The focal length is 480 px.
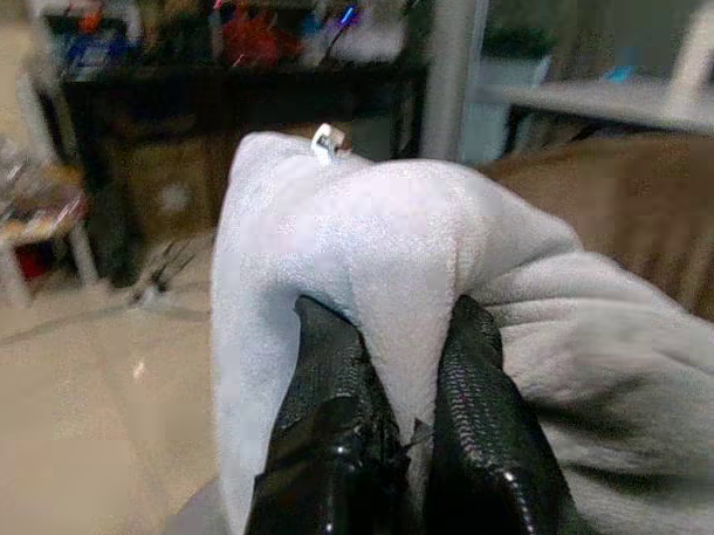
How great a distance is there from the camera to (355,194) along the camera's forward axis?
0.279 ft

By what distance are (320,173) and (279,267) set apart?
1.46 inches

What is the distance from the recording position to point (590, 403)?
0.07 m

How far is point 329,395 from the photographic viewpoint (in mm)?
61

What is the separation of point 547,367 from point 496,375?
0.02 metres

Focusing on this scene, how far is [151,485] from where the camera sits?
0.94m

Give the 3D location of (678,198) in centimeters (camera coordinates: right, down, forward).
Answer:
(37.5, -8.1, 55.2)

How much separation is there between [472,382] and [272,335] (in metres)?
0.06

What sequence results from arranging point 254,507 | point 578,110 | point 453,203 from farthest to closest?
point 578,110 → point 453,203 → point 254,507

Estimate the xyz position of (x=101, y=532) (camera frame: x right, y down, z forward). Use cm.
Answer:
(-46.6, 48.2, 85.7)

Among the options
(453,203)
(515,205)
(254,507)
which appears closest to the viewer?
(254,507)

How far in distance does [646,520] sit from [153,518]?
1013 mm

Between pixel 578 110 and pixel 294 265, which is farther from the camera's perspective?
pixel 578 110

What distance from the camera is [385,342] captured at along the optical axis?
6.9 centimetres

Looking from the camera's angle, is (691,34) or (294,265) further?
(691,34)

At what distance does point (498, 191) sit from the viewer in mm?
97

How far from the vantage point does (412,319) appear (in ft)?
0.23

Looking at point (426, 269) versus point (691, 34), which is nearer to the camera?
point (426, 269)

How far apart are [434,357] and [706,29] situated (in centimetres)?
147.1

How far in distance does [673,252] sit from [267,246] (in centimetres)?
58.7

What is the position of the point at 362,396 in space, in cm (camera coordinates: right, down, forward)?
(0.1, 1.6, 6.0)

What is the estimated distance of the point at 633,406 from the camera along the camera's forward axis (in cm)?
7.1

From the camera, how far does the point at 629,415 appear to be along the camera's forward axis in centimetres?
7.1
